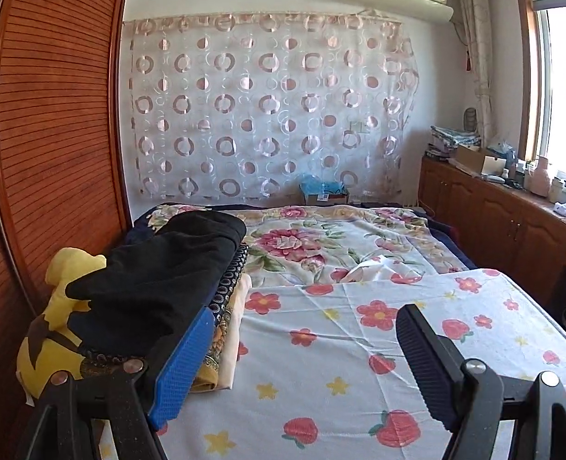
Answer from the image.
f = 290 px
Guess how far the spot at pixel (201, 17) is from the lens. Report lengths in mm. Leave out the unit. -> 1568
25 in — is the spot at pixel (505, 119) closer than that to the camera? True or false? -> false
